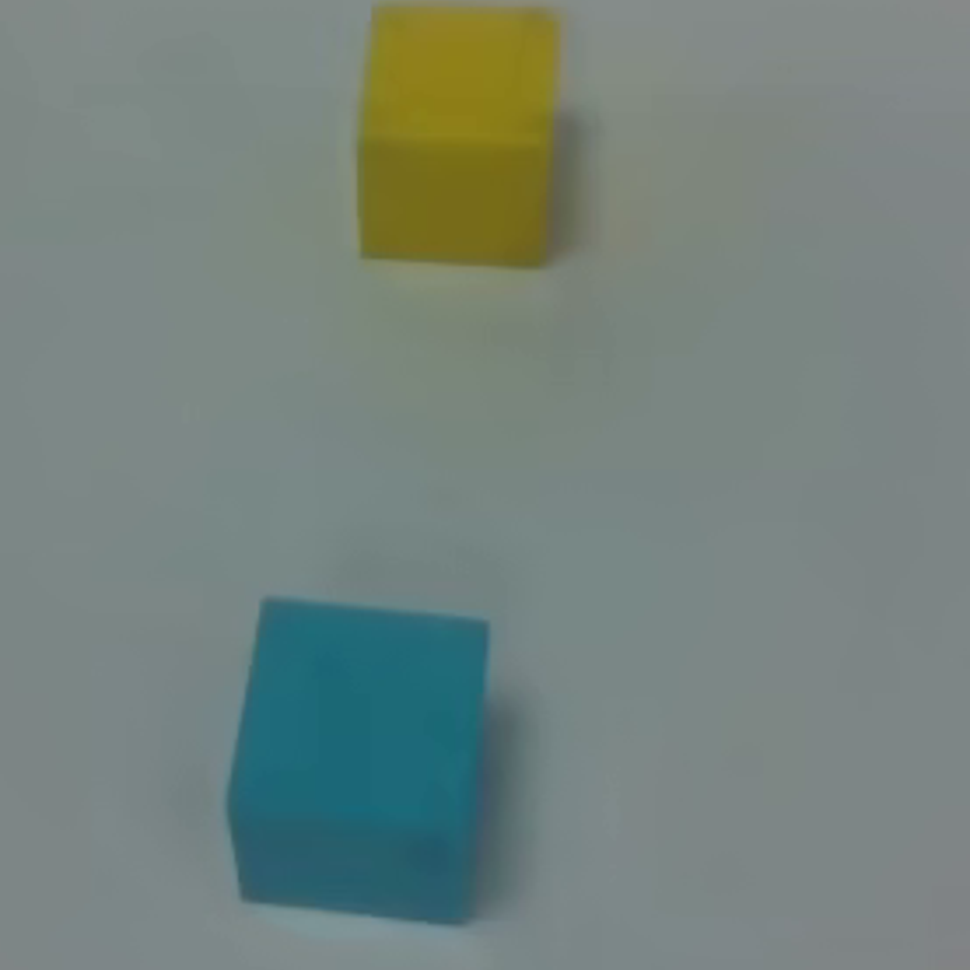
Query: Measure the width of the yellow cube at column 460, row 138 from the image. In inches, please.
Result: 1.5
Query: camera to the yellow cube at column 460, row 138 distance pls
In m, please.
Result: 0.428
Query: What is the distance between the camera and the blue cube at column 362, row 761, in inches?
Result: 13.4
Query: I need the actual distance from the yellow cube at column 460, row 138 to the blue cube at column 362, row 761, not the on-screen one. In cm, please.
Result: 14.5
